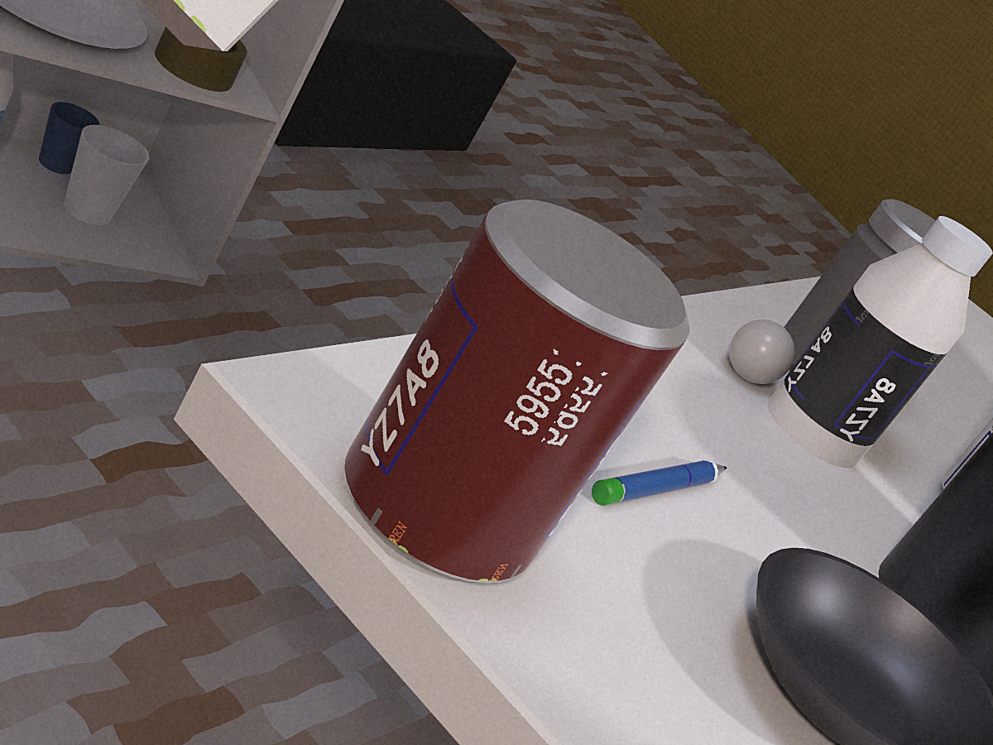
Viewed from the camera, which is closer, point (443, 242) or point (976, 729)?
point (976, 729)

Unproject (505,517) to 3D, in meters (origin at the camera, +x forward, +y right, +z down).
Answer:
(0.451, 0.003, 0.046)

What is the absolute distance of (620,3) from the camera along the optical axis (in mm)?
4627

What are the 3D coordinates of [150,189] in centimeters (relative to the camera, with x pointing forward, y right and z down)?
(204.6, -49.9, -26.4)

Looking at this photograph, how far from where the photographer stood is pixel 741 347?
0.718 m

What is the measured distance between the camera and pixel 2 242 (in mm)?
1750

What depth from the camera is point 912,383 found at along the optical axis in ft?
2.237

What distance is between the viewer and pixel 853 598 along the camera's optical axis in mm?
561

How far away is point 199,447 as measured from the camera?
19.85 inches

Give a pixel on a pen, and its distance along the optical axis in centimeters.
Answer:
(654, 482), 57.4 centimeters

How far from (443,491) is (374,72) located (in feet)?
6.859

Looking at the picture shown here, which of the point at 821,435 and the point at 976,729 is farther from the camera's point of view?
the point at 821,435

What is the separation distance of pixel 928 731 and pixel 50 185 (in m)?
1.629

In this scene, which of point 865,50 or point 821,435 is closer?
point 821,435

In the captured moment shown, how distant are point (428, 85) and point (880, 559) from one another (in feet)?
6.772

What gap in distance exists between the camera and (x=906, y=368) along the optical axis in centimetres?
67.4

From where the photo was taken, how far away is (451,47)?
259.0 centimetres

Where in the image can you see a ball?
(761, 351)

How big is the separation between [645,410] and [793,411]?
9.7cm
